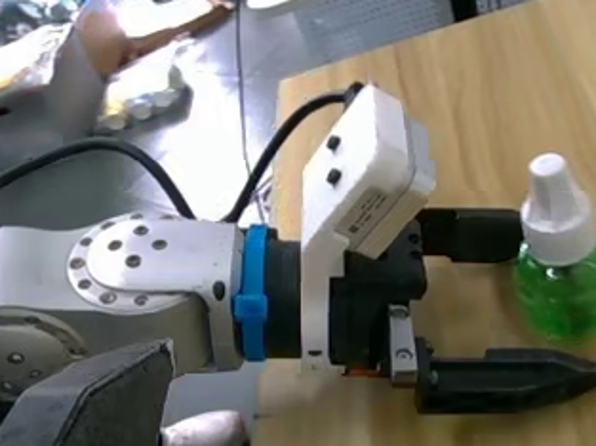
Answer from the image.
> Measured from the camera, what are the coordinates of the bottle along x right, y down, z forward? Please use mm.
(76, -7, 278)
